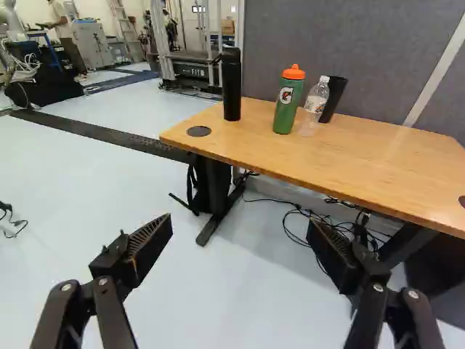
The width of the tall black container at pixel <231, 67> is 6.7cm.
